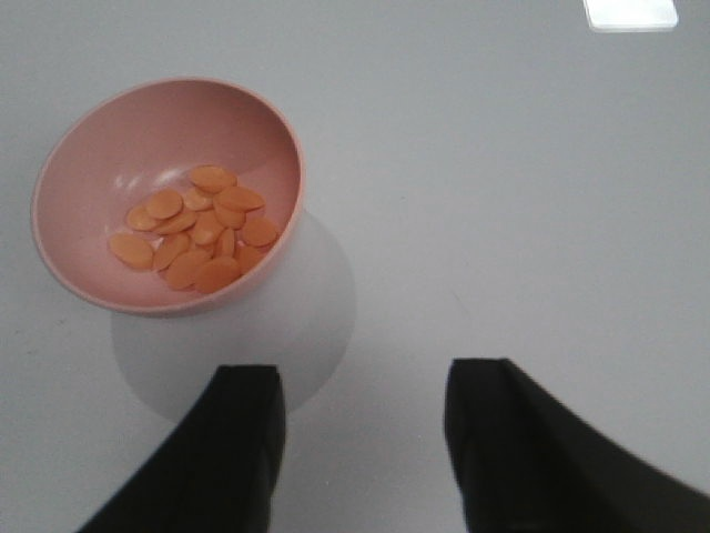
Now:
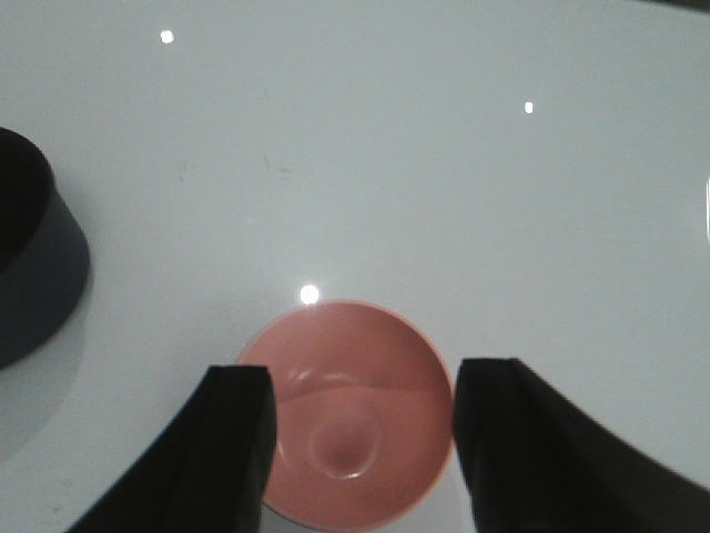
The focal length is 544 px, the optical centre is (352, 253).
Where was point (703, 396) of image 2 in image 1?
[550, 63]
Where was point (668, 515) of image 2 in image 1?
on the gripper
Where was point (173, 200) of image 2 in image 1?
out of view
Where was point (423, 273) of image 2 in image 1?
[244, 34]
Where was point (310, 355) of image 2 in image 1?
[122, 133]
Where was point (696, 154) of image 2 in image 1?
out of view
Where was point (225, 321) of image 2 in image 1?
[35, 145]
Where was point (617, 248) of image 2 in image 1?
out of view
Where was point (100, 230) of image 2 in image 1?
out of view
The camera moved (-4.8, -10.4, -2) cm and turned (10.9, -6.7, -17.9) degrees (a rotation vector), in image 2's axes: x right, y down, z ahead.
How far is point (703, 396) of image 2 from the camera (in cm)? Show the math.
In image 1: (550, 63)
Lens distortion: small
Without the rotation = (550, 63) rotated by (-10.9, 6.7, 17.9) degrees = (651, 244)
Parallax in y = 244 - 396 = -152 px
Pixels from centre = 244 - 253 = -9 px
Depth = (focal length * move down - pixels from centre * move ahead) / parallax = (544 * (-10.4) - (-9) * (-2)) / (-152) = (-5657.6 - 18) / (-152) = -5675.6 / (-152) = 37.3 cm
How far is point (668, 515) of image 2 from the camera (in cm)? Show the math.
In image 1: it moves with the camera, so can't triangulate
Estimated depth ≈ 6.5 cm
